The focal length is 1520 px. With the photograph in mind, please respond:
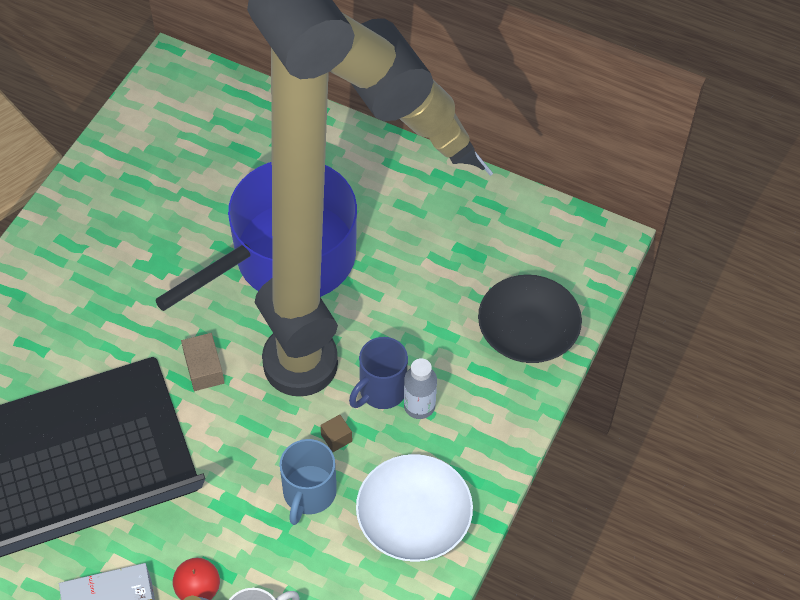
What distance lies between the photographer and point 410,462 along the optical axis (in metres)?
2.230

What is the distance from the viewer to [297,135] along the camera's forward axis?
6.028 feet

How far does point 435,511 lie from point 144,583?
429 millimetres

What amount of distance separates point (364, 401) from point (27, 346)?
21.08 inches

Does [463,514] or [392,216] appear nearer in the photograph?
[463,514]

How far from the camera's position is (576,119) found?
236.3cm

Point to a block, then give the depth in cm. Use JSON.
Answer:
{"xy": [336, 433], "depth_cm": 224.5}

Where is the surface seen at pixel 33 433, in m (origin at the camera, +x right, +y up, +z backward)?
(-0.545, -0.199, -2.265)

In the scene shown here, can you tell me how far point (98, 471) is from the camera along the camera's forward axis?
7.320ft

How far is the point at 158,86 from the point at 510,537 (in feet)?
3.612

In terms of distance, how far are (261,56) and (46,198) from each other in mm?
441

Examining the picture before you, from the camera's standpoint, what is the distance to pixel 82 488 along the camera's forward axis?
7.272ft

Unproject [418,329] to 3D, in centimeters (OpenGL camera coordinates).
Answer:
(2.9, -4.6, -238.2)

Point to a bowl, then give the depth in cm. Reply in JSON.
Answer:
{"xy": [529, 318], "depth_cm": 239.0}

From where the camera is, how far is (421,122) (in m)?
1.972

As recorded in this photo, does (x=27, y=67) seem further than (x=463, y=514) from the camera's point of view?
Yes

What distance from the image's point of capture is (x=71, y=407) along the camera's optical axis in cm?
228.9

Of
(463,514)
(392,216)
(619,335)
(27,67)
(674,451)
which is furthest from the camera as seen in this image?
(27,67)

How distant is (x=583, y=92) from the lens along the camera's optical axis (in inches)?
90.78
